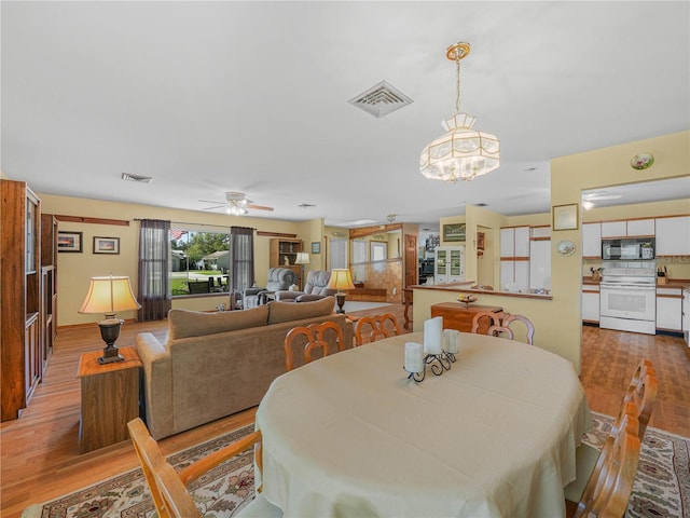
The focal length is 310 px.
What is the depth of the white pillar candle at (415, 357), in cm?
145.3
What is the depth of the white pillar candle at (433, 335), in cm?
163.8
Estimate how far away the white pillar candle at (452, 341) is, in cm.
180.0
